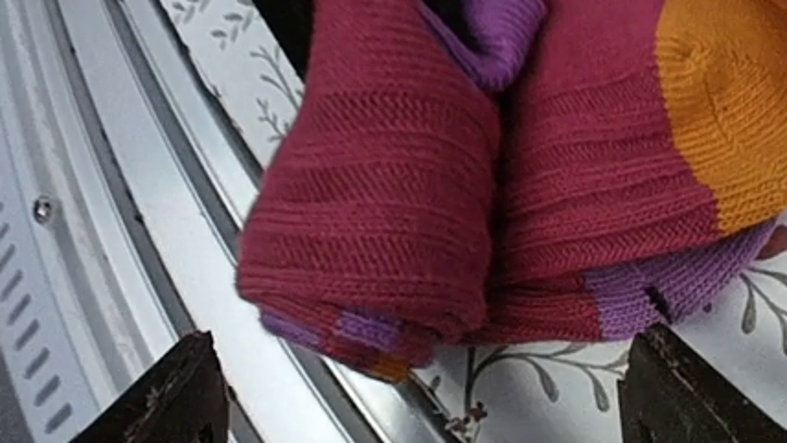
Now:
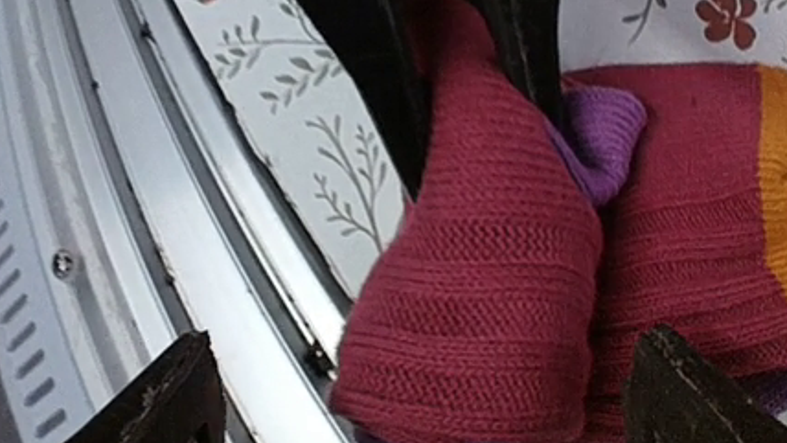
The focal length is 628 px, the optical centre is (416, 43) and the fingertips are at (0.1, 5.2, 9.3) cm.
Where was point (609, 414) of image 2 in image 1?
[524, 308]
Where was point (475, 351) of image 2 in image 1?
[344, 214]
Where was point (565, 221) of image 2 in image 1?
[435, 93]
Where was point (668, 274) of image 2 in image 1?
[567, 156]
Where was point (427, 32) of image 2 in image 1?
out of view
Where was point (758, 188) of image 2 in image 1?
[655, 66]
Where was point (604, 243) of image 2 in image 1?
[500, 128]
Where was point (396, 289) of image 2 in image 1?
[282, 165]
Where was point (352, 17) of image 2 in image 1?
out of view
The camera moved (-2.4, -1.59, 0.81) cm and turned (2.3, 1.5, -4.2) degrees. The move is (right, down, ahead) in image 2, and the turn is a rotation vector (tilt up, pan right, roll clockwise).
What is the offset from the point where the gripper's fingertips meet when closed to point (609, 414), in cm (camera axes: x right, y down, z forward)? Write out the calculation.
In image 1: (524, 308)
Lens distortion: too large to triangulate
Depth ≈ 10.5 cm
Right of the camera ≈ 3.8 cm
Down from the camera ≈ 7.3 cm
Offset = (right, down, depth) - fingertips = (3.8, 7.3, 10.5) - (0.1, 5.2, 9.3) = (3.7, 2.1, 1.2) cm
Would the fingertips close on that exact spot? no
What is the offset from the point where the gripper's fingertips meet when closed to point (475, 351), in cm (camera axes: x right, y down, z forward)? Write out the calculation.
In image 1: (344, 214)
Lens distortion: significant, but it mostly cancels in the depth
With the camera's turn undone = (344, 214) rotated by (-2.3, -1.5, 4.2) degrees = (313, 236)
Disparity in x = 313 - 475 = -162 px
Pixels from centre = 313 - 416 = -103 px
Depth = (focal length × move right - pixels from centre × move ahead) / disparity = (628 × (-2.4) - (-103) × 0.81) / (-162) = (-1507.2 - (-83.43)) / (-162) = -1423.77 / (-162) = 8.8 cm
Right of the camera ≈ 0.9 cm
Down from the camera ≈ 4.7 cm
Offset = (right, down, depth) - fingertips = (0.9, 4.7, 8.8) - (0.1, 5.2, 9.3) = (0.8, -0.5, -0.5) cm
Would the fingertips close on that exact spot? yes
